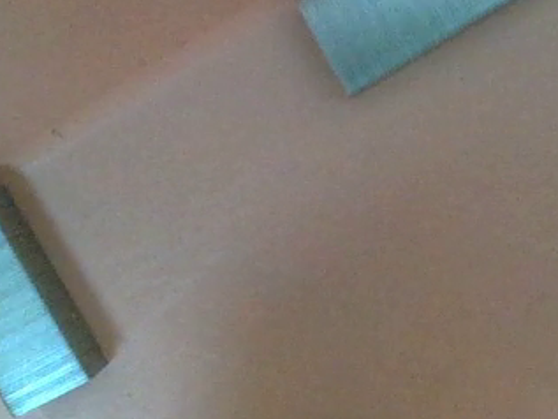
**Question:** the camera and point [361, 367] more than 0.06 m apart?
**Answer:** yep

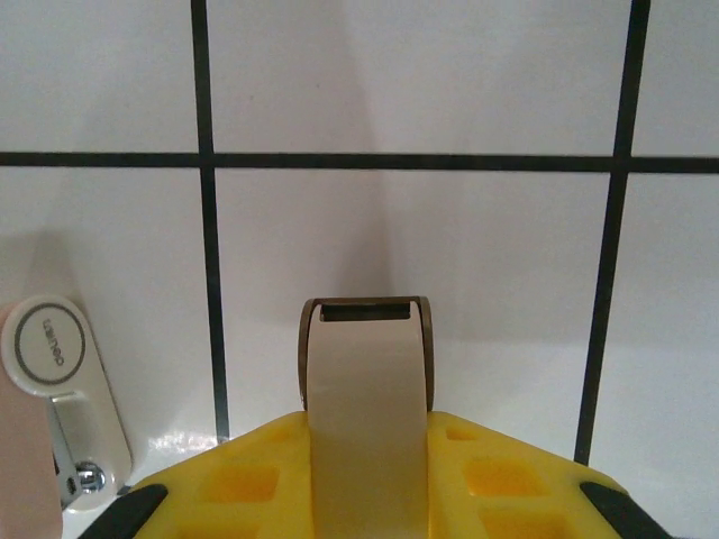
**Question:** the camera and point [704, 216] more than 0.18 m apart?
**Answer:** nope

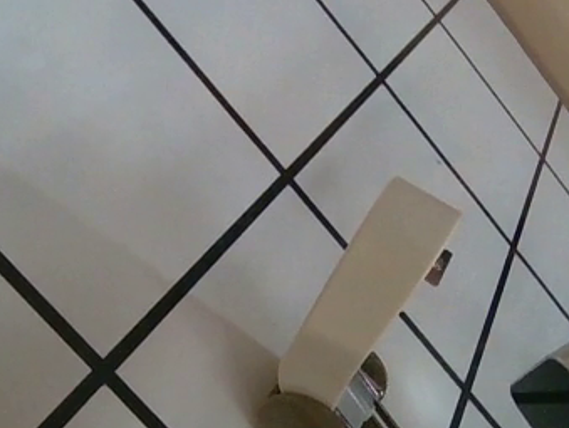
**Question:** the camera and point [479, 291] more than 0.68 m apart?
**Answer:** nope

